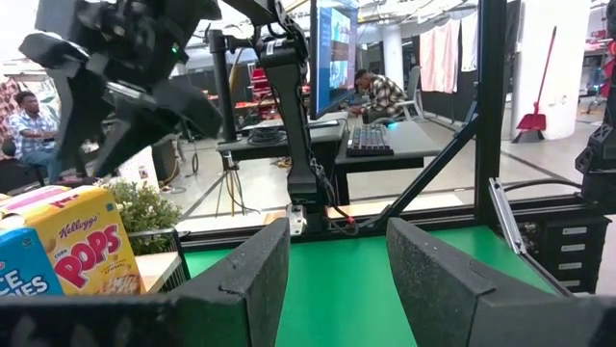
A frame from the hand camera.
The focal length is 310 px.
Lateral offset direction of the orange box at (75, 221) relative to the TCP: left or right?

Left.

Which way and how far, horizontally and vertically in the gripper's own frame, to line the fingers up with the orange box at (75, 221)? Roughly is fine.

Left by 0.21 metres, down by 0.07 metres.

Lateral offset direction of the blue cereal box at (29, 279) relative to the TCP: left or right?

Left.

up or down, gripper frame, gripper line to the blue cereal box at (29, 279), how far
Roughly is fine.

Down by 0.09 metres.

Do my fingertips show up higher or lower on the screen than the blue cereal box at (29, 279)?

Higher.

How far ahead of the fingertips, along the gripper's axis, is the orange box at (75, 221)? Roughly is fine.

Around 0.14 metres.

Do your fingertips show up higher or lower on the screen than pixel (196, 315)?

Higher.

